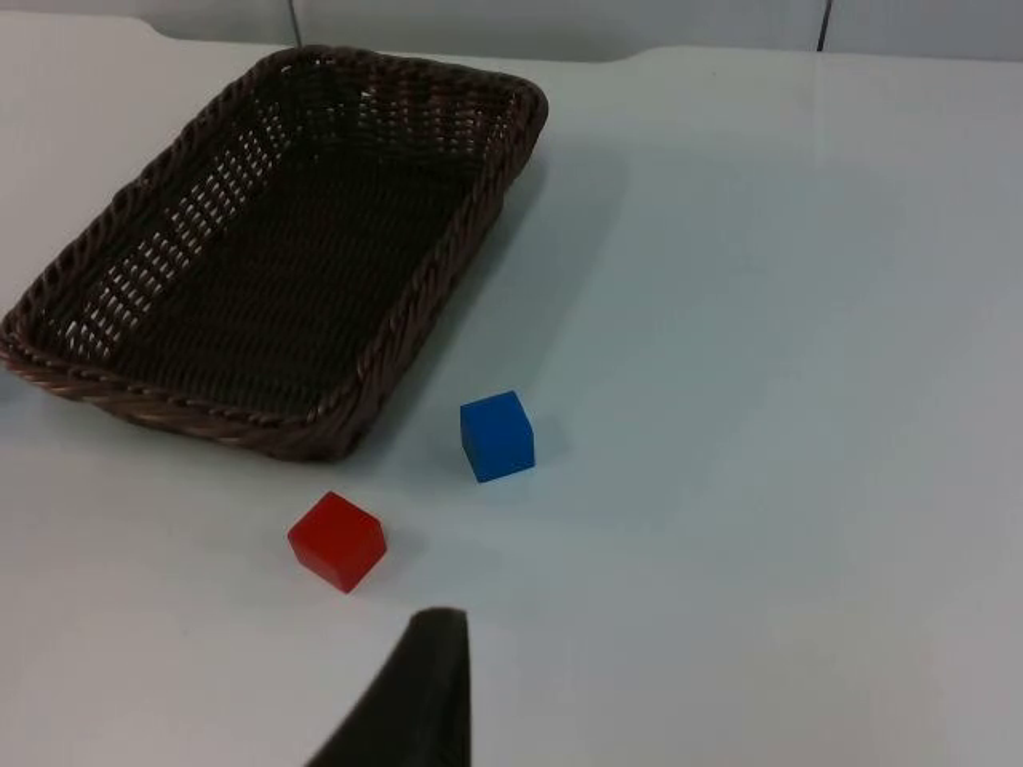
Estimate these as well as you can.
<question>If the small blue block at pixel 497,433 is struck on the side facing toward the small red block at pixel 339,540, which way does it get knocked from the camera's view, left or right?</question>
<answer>right</answer>
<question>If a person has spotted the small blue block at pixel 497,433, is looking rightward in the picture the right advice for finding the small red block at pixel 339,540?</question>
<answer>no</answer>
